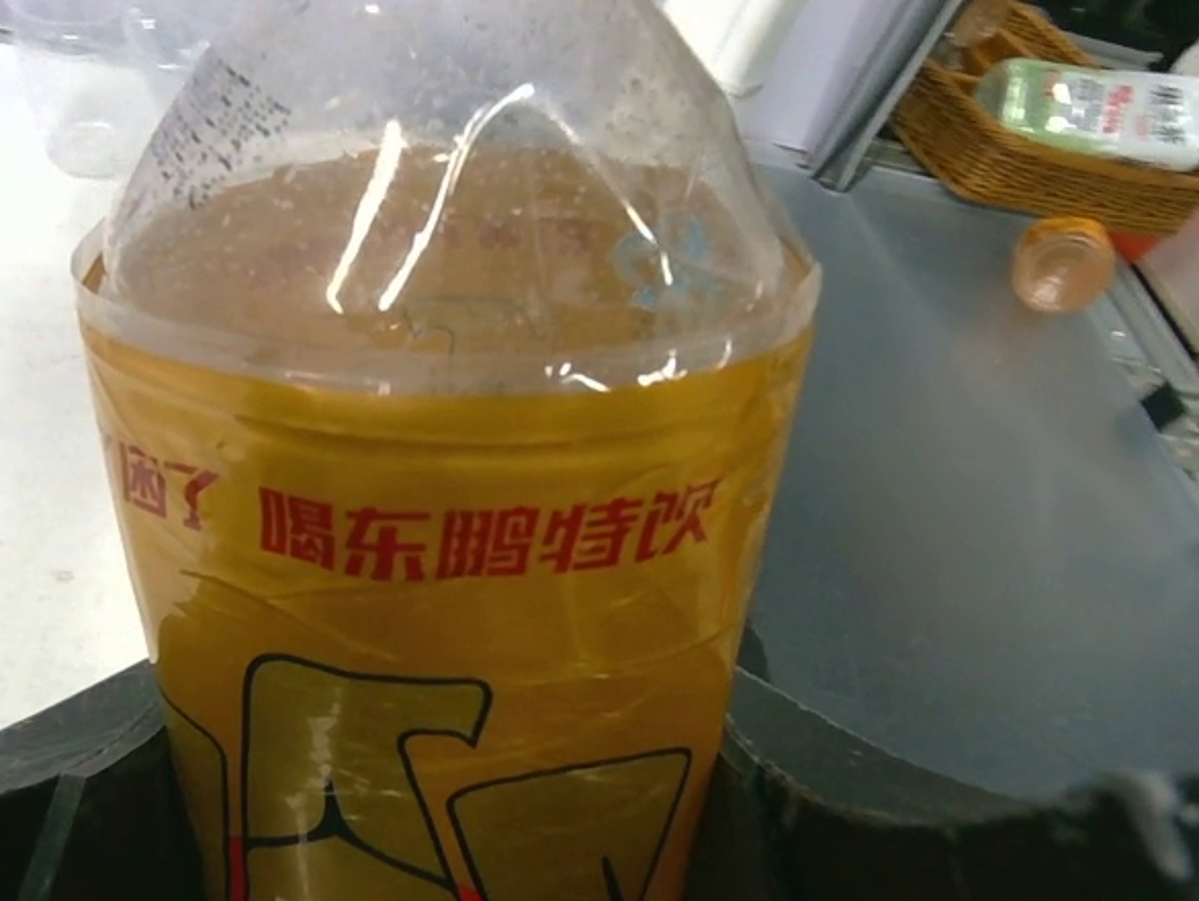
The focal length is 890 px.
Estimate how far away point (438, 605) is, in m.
0.067
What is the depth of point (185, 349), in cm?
6.3
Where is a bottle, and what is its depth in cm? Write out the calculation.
Location: (1146, 117)
Opposite edges: (1111, 157), (1120, 71)
Apparent size = sqrt((1120 - 1111)**2 + (157 - 71)**2) = 86 px
Real size ~ 7.5 cm
Depth = focal length * real size / apparent size = 890 * 7.5 / 86 = 77.6 cm
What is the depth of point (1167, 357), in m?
0.709
